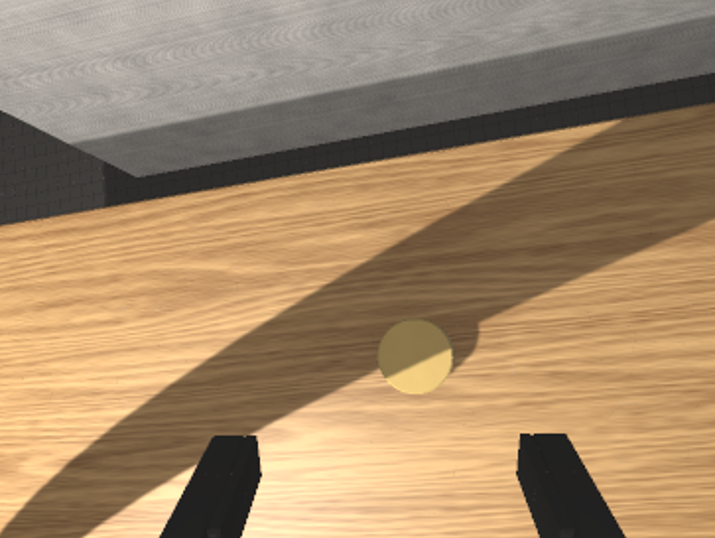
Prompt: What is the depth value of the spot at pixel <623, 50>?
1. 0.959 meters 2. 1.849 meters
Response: 1

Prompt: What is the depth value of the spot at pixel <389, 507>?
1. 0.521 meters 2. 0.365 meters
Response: 2

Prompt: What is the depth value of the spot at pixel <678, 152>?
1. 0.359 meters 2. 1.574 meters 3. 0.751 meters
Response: 1

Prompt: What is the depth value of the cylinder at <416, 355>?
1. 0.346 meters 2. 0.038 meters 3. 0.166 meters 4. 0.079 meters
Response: 1

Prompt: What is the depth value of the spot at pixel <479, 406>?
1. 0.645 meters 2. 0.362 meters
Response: 2

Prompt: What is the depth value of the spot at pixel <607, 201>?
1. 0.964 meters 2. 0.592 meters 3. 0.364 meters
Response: 3

